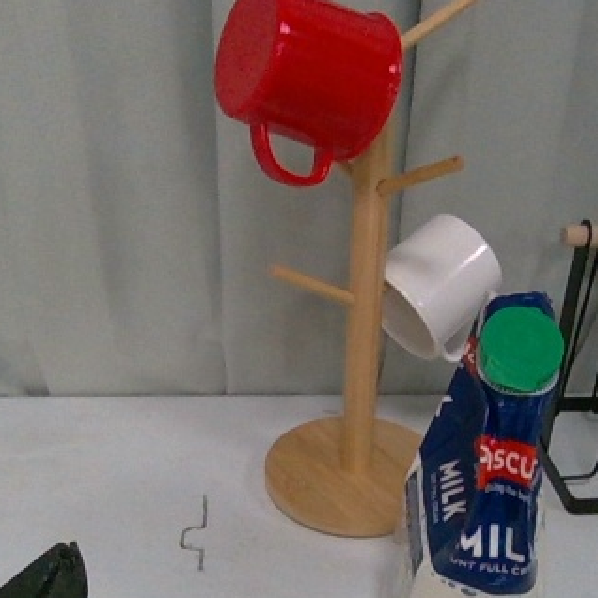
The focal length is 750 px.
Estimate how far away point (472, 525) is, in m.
0.28
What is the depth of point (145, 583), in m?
0.44
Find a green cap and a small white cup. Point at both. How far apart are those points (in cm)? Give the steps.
Green cap: at (521, 345), depth ≈ 26.6 cm
Small white cup: at (442, 273), depth ≈ 44.9 cm
Gap in the image plane ≈ 5.5 cm
Depth gap = 44.9 − 26.6 = 18.3 cm
Total distance = √(gap in the image plane² + depth gap²) = √(5.5² + 18.3²) = 19.1 cm
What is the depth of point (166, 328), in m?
0.57
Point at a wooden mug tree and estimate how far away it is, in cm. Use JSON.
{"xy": [337, 467], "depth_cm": 51.9}
